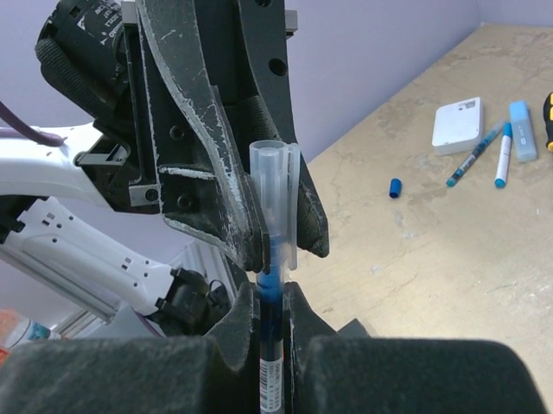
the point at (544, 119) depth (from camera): 52 centimetres
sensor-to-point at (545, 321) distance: 38 centimetres
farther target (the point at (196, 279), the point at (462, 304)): the point at (196, 279)
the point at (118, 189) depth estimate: 29 centimetres
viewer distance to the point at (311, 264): 61 centimetres
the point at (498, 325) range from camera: 40 centimetres
